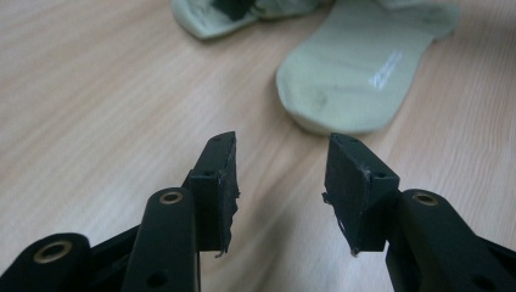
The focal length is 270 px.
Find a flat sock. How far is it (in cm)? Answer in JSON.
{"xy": [353, 73], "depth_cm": 18.0}
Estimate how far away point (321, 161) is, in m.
0.146
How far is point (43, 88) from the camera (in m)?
0.159
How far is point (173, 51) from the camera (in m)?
0.182
